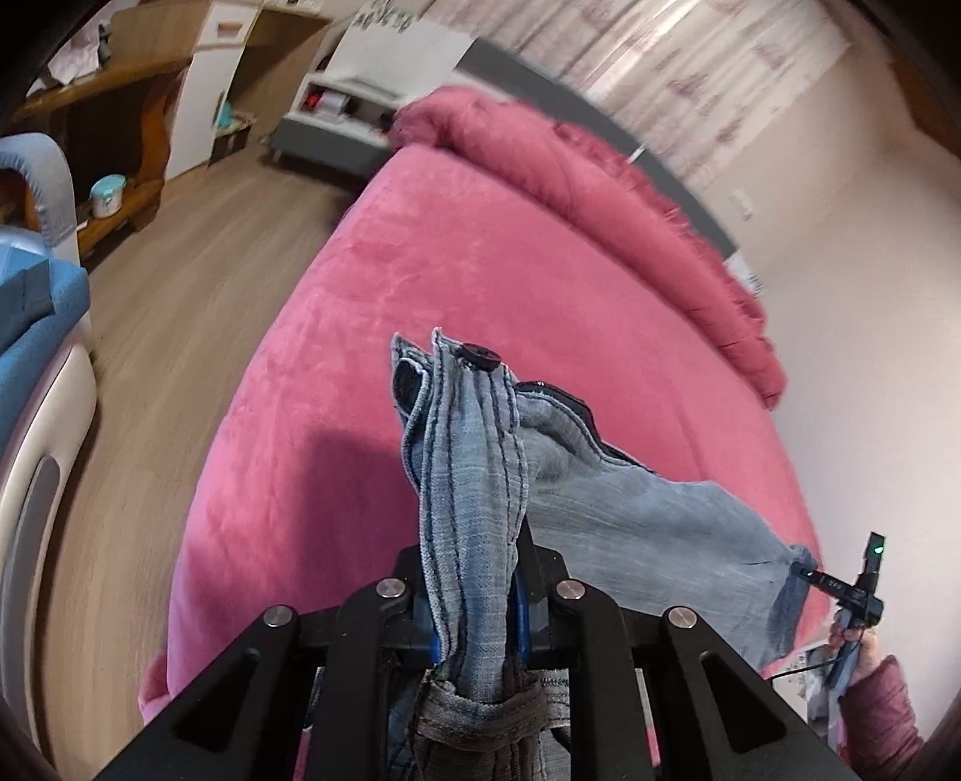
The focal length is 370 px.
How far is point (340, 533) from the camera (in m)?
0.201
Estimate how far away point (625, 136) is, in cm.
130.1
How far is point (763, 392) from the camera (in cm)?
124.0
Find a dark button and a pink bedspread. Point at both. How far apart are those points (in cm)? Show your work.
Dark button: at (478, 356), depth ≈ 12.6 cm
Pink bedspread: at (305, 503), depth ≈ 20.0 cm
Gap across the image ≈ 12.5 cm
Depth gap = 20.0 - 12.6 = 7.4 cm
Straight-line distance = √(gap across the image² + depth gap²) = √(12.5² + 7.4²) = 14.5 cm
